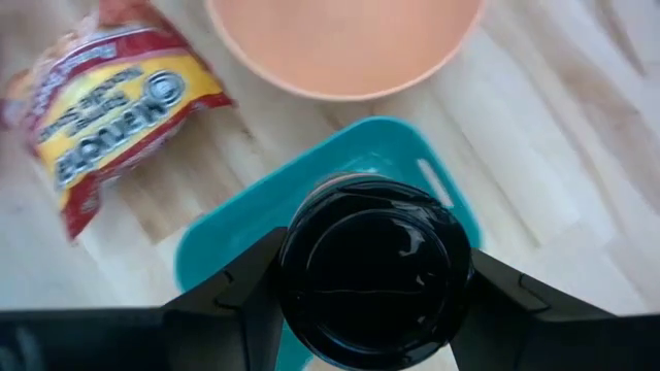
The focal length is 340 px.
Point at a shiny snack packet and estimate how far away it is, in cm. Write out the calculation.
Pixel: (110, 89)
Edges: (40, 158), (182, 37)
Size in the image = √((182 - 40)² + (158 - 37)²) = 187 px
True size ≈ 10.9 cm
Distance from the camera = focal length × true size / size in the image = 340 × 10.9 / 187 = 19.8 cm
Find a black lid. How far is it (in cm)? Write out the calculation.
Pixel: (376, 267)
Edges: (282, 274), (468, 274)
Size in the image = 468 - 282 = 186 px
True size ≈ 4.2 cm
Distance from the camera = focal length × true size / size in the image = 340 × 4.2 / 186 = 7.7 cm
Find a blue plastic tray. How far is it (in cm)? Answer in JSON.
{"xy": [382, 147], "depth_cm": 21.8}
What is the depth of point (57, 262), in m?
0.24
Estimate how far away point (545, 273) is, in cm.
23.4
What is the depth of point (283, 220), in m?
0.23
